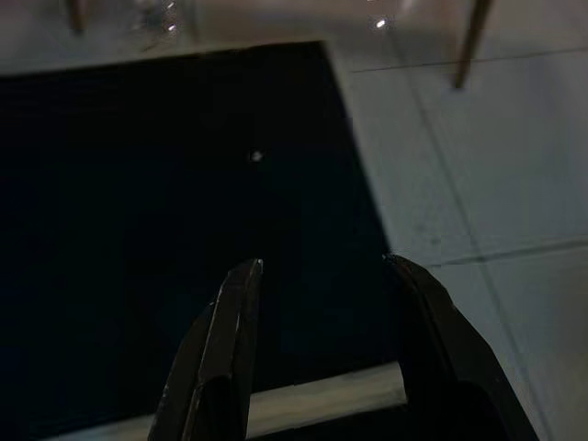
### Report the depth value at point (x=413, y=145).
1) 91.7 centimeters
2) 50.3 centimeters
1

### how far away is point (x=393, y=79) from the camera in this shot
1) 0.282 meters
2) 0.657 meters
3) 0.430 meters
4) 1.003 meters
4

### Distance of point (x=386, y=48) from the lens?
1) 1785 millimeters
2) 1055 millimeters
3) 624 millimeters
2

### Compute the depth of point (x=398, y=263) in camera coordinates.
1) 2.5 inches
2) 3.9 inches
2

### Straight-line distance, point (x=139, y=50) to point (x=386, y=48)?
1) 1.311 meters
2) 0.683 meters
2

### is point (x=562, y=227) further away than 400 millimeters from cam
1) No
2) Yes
2

